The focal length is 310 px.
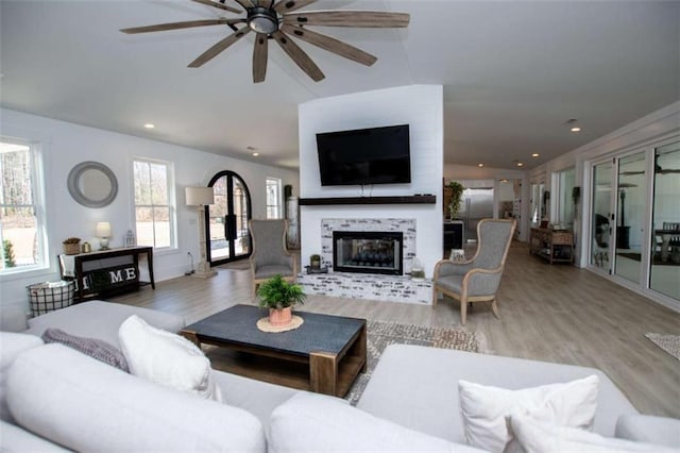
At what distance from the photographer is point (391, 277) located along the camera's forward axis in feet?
14.2

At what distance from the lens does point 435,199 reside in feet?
13.2

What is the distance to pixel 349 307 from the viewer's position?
3945 millimetres

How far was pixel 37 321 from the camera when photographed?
2.34 meters

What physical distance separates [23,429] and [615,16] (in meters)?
3.83

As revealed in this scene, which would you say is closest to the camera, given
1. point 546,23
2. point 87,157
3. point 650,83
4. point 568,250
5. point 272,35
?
point 272,35

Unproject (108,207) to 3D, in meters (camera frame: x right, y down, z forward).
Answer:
(-3.72, -0.30, 5.04)

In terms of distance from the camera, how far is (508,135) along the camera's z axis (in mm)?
5789

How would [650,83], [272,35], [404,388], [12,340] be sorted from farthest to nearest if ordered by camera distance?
1. [650,83]
2. [272,35]
3. [404,388]
4. [12,340]

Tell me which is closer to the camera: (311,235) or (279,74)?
(279,74)

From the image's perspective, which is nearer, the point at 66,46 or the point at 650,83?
the point at 66,46

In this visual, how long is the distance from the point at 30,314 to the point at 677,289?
8.04 meters

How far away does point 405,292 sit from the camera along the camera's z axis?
4.11 meters

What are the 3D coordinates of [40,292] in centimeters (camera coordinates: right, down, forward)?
(-362, 80, 379)

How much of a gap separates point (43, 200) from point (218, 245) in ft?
11.3

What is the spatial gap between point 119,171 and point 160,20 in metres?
3.65

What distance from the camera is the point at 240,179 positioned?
8.04 m

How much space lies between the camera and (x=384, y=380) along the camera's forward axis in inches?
60.3

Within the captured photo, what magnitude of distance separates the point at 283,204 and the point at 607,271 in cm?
795

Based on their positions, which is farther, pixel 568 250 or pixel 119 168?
pixel 568 250

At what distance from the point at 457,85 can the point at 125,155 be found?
5.29 m

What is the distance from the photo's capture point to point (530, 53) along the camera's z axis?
2.83m

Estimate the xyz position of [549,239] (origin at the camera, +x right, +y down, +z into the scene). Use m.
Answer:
(4.50, 0.28, 6.71)
